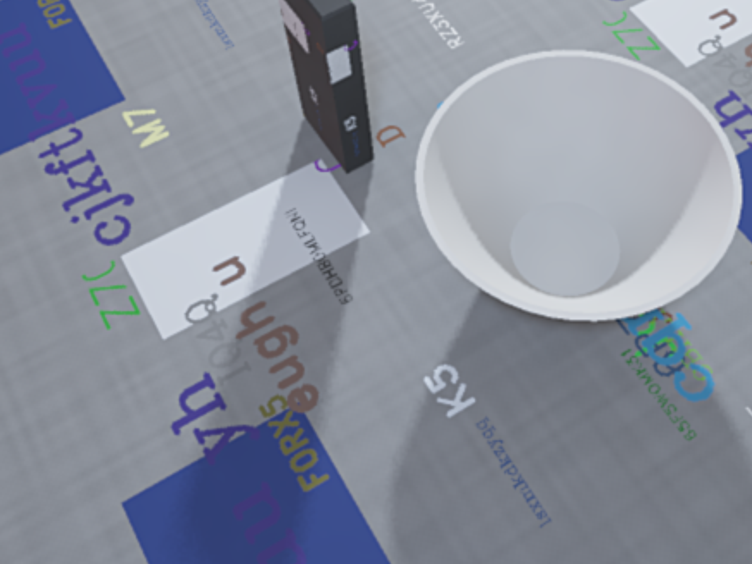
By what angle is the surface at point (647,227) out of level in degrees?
around 56°
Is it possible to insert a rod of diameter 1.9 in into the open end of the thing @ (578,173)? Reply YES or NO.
YES
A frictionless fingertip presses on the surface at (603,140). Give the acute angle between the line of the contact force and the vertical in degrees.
around 57°
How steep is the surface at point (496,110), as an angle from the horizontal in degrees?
around 59°
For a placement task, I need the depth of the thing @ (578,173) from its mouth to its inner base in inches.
around 1.6 in
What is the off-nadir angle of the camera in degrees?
around 28°
